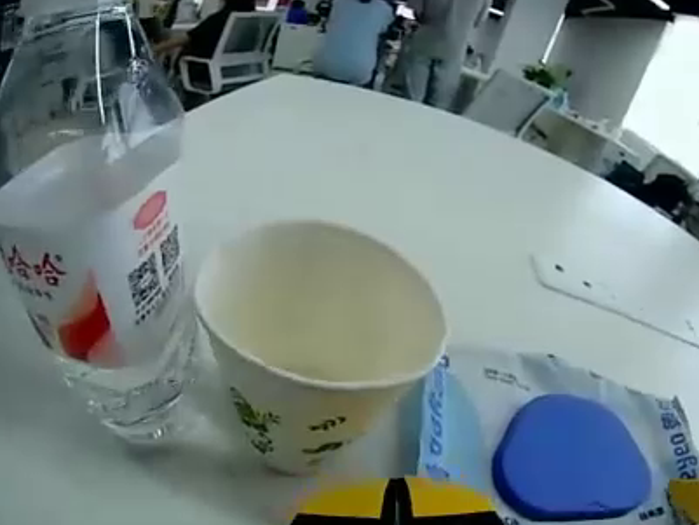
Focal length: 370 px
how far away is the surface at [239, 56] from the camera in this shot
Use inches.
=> 81 in
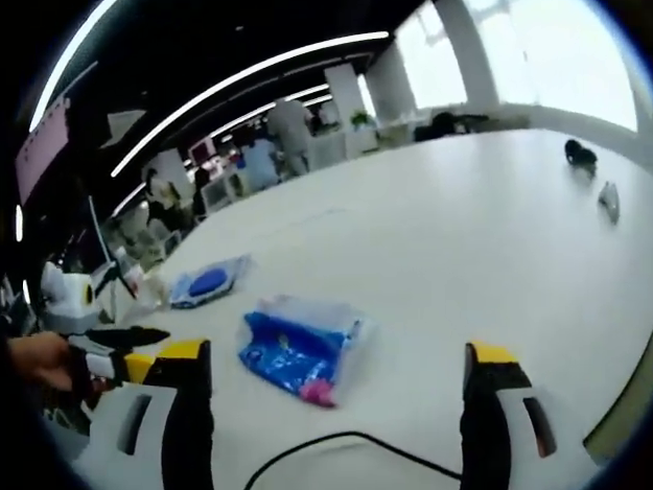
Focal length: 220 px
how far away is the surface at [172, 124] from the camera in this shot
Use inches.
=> 145 in
